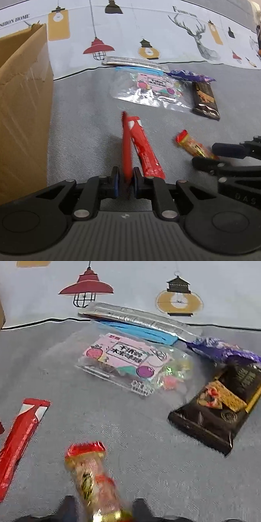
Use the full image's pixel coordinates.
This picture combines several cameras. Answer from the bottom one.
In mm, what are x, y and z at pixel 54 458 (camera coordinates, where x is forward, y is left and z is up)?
(201, 56, -48)

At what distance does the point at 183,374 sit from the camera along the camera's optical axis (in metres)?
0.279

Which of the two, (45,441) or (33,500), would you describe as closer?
(33,500)

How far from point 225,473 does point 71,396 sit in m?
0.146

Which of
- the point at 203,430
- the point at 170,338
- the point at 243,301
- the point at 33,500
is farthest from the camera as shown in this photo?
the point at 243,301

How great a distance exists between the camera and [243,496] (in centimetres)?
17.5

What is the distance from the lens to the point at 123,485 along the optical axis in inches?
7.19

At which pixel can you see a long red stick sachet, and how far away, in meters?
(13,450), 0.202 meters

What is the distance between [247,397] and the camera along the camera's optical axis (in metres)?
0.236

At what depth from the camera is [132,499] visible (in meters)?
0.174

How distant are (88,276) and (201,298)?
0.170 metres

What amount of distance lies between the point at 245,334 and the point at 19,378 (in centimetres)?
27.8

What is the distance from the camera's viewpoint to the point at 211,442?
0.208m

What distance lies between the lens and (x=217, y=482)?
184 millimetres

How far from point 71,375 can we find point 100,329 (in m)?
0.097

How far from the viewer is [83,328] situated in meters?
0.357

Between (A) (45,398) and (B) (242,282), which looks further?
(B) (242,282)

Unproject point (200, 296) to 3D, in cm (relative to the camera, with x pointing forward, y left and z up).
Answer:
(39.4, -10.2, 13.9)
